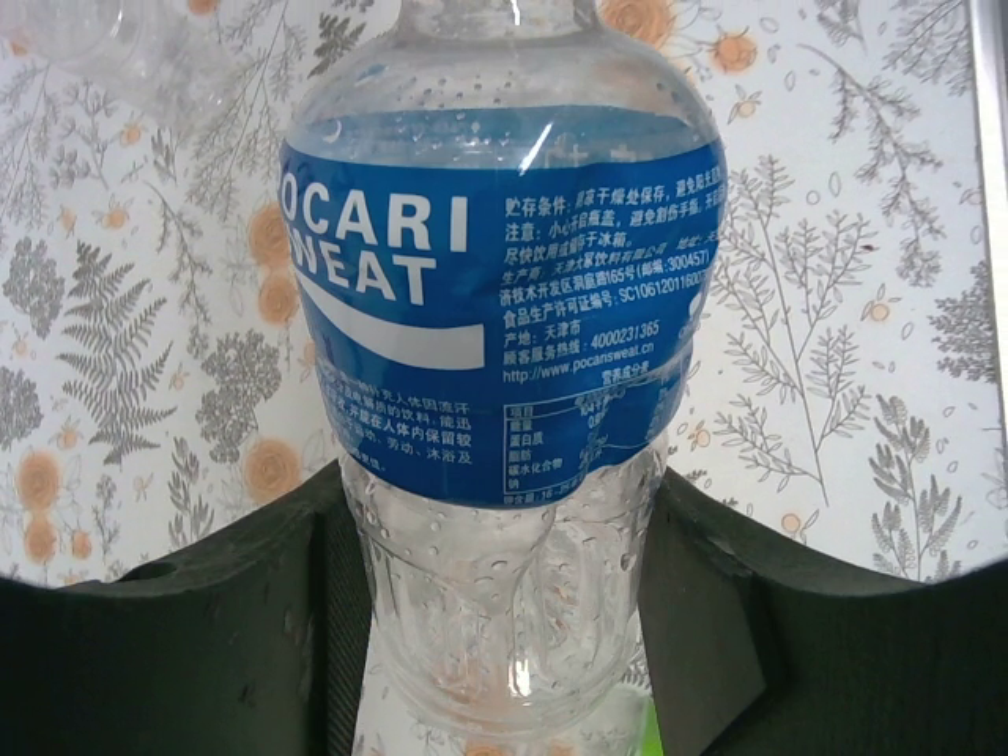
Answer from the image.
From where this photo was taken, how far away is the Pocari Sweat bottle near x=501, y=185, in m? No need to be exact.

0.06 metres

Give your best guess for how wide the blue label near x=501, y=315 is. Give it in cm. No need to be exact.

5 centimetres

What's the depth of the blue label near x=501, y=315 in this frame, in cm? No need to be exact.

7 centimetres

